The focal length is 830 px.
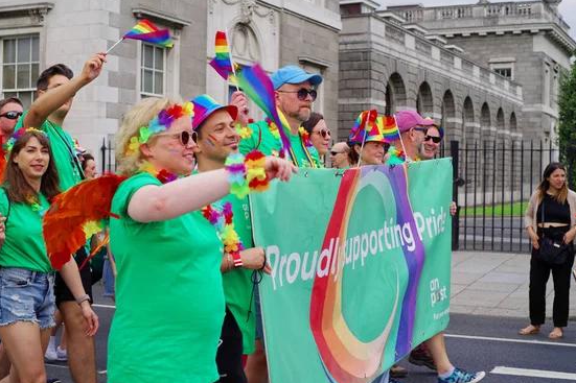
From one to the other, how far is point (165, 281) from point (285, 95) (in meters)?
2.09

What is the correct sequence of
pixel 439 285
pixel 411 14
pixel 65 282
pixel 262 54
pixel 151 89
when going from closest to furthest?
pixel 65 282, pixel 439 285, pixel 151 89, pixel 262 54, pixel 411 14

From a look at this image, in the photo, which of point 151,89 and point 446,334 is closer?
point 446,334

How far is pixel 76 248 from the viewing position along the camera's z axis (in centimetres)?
312

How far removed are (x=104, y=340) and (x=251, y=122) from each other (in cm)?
371

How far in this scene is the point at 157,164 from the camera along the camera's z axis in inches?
118

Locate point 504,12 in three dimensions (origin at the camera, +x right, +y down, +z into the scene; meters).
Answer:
(14.43, -11.99, 55.16)

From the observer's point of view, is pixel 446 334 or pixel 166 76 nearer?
pixel 446 334

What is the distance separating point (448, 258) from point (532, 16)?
51.2m

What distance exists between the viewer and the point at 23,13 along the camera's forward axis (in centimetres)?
1665

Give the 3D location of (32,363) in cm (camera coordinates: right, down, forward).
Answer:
(-124, 84, 400)

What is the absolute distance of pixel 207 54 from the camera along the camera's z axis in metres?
18.8

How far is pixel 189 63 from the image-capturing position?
1821 centimetres

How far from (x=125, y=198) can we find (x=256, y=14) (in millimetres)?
18480

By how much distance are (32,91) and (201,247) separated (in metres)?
14.9

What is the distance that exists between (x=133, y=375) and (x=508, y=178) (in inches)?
1867

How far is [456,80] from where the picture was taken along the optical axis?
38437mm

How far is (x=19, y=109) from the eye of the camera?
19.3 ft

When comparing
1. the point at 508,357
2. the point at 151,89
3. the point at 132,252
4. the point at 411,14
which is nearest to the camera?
the point at 132,252

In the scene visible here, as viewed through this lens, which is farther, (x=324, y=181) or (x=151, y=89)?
(x=151, y=89)

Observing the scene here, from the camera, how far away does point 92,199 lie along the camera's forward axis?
117 inches

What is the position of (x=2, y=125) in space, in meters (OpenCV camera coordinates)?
(-2.01, -0.46, 5.79)

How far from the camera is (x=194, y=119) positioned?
3.60 m
